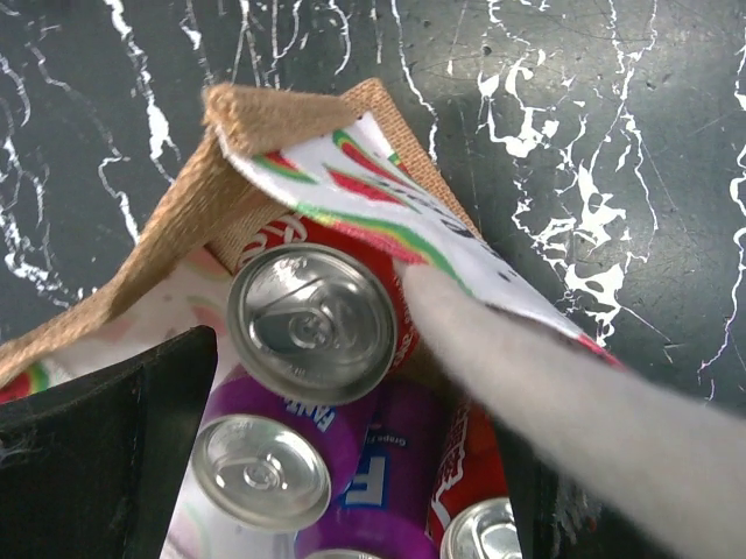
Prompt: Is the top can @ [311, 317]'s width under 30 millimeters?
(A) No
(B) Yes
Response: A

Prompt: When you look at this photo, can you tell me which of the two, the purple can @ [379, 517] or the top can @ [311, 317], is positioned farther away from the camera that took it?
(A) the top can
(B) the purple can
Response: B

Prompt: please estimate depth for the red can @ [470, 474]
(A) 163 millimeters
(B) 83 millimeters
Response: A

